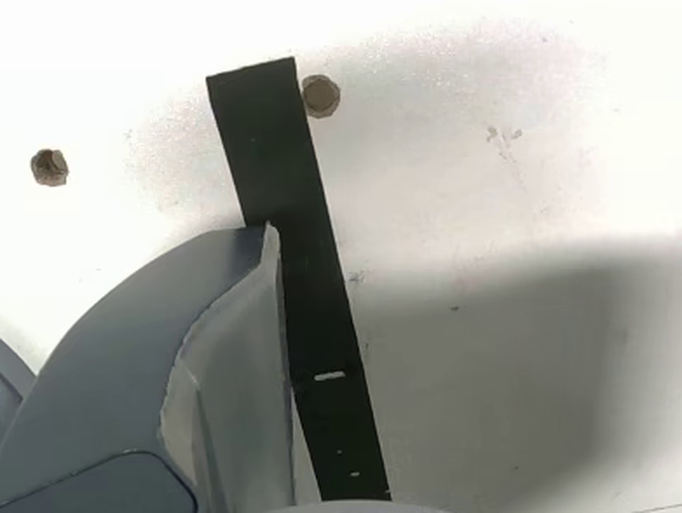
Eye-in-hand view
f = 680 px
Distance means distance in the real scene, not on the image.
Point (363,395) and point (646,416): distance? Round it. -> about 8 cm
Which has more distance from the camera: the black strip seen at (304,316) or point (260,56)? -> the black strip seen at (304,316)
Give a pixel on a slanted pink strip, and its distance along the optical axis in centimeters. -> no slanted pink strip visible
What's the z-distance of point (307,54) from the camera? Round it. -> about 15 cm
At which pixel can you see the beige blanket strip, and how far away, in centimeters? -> not in view
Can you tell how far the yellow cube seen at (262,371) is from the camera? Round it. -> not found
